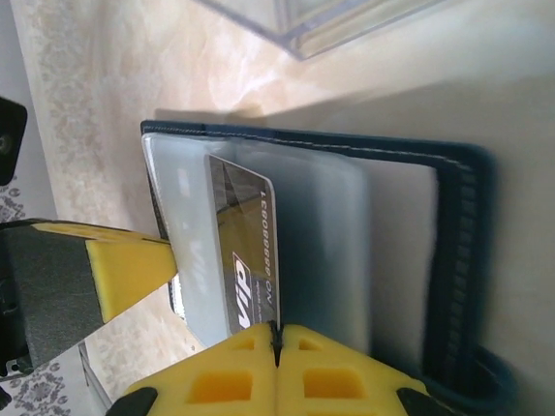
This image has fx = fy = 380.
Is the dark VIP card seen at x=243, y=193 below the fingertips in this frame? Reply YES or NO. NO
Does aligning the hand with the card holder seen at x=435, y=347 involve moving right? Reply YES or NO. YES
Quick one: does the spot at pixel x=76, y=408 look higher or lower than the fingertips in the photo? lower
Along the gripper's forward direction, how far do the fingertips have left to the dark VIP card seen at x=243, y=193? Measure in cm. 3.0
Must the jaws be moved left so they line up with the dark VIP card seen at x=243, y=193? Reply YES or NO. YES
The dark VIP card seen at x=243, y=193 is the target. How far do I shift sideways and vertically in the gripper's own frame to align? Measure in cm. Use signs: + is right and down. -1.0, -2.7
